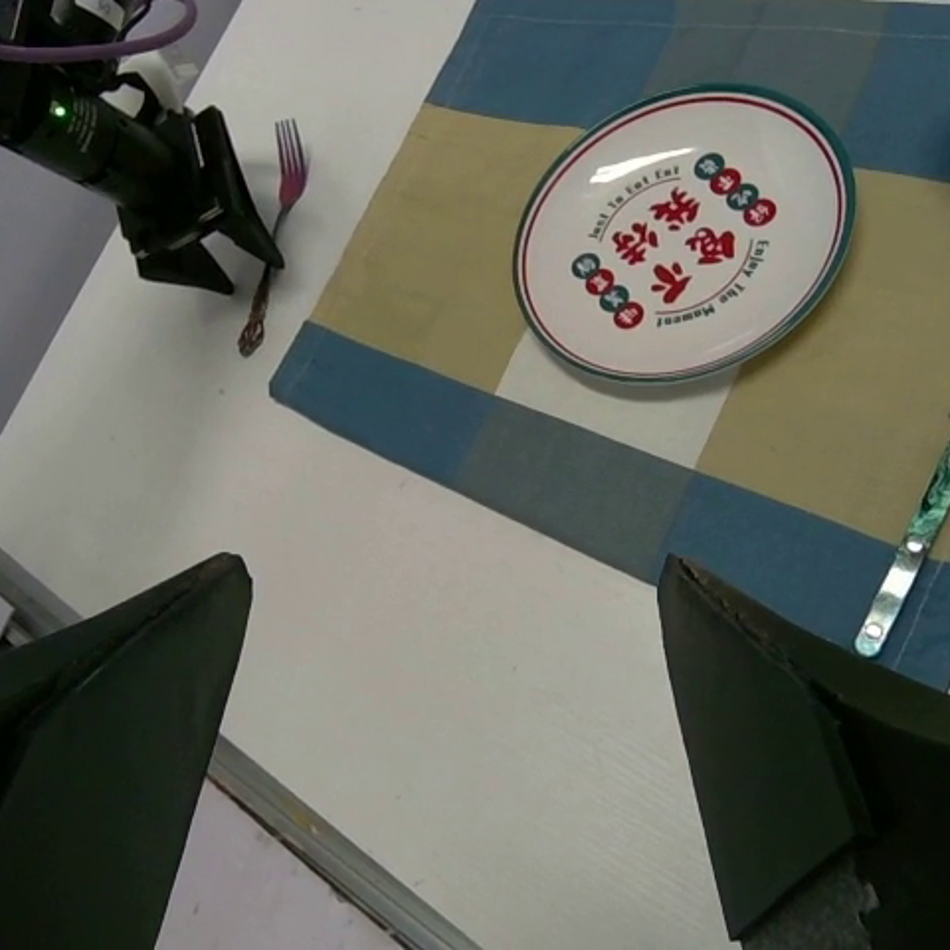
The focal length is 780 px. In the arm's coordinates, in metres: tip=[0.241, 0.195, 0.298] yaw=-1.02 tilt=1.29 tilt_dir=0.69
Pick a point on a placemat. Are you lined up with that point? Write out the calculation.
Placemat: pixel (782, 470)
Going straight down, the gripper lands at: (719, 707)
Gap right in the picture ≈ 0.045 m
Gap up in the picture ≈ 0.118 m
Picture right, in the arm's axes = (cos(yaw), sin(yaw)) = (cos(-1.02), sin(-1.02)) = (0.523, -0.852)
Picture up, in the arm's axes = (-sin(yaw), cos(yaw)) = (0.852, 0.523)
Move = gap right × picture right + gap up × picture up = 0.045 × (0.523, -0.852) + 0.118 × (0.852, 0.523) = (0.124, 0.023) m
New position = tip + move = (0.241, 0.195) + (0.124, 0.023) = (0.365, 0.218) m
Distance to move = √(0.124² + 0.023²) = 0.126 m
Lined up (within 0.02 m)? 0.126 ≥ 0.02, so no
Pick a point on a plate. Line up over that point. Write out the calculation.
Plate: pixel (685, 236)
Going straight down, the gripper lands at: (719, 707)
Gap right in the picture ≈ 0.010 m, ignoring height (the point only appears left of the landing spot because of the viewpoint)
Gap up in the picture ≈ 0.274 m
Picture right, in the arm's axes = (cos(yaw), sin(yaw)) = (cos(-1.02), sin(-1.02)) = (0.523, -0.852)
Picture up, in the arm's axes = (-sin(yaw), cos(yaw)) = (0.852, 0.523)
Move = gap right × picture right + gap up × picture up = 0.010 × (0.523, -0.852) + 0.274 × (0.852, 0.523) = (0.239, 0.135) m
New position = tip + move = (0.241, 0.195) + (0.239, 0.135) = (0.480, 0.330) m
Distance to move = √(0.239² + 0.135²) = 0.274 m
Lined up before the move (within 0.02 m)? 0.274 ≥ 0.02, so no
